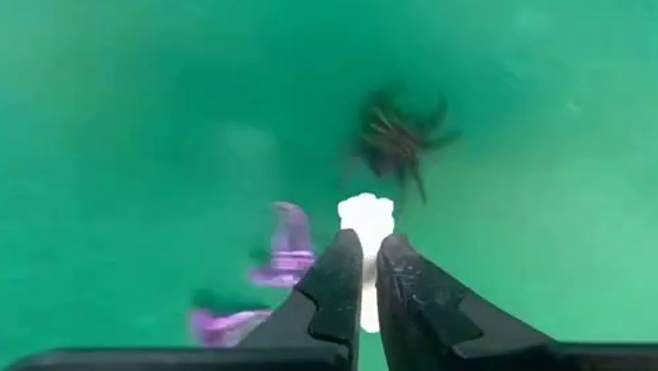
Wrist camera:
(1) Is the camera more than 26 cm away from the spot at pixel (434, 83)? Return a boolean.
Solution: false
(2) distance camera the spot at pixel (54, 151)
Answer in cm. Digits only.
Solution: 12.2
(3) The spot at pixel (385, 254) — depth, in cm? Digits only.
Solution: 9.1
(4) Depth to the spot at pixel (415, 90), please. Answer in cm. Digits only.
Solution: 11.6
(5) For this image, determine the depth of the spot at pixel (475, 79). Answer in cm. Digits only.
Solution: 11.5
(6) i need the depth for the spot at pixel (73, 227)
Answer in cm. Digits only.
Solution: 13.1
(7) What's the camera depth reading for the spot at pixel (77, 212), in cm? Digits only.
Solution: 12.9
